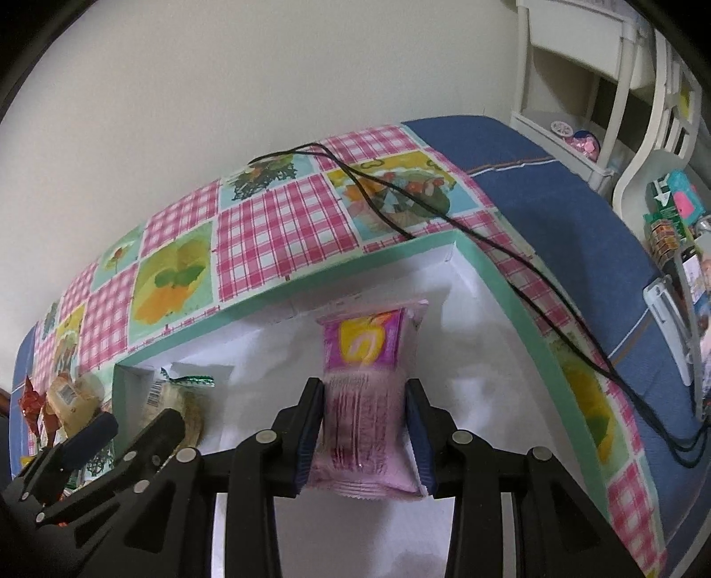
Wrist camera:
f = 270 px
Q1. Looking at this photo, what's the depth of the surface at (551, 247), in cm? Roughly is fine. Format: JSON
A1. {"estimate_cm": 19}

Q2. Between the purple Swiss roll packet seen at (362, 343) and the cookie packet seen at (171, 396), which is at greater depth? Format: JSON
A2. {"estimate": "cookie packet"}

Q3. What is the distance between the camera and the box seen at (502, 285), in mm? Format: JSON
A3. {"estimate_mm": 148}

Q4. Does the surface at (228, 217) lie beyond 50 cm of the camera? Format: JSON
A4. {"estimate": false}

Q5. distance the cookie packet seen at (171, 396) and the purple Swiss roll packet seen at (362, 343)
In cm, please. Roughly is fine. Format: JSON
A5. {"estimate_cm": 13}

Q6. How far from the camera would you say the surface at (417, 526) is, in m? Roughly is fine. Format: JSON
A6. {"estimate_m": 0.11}

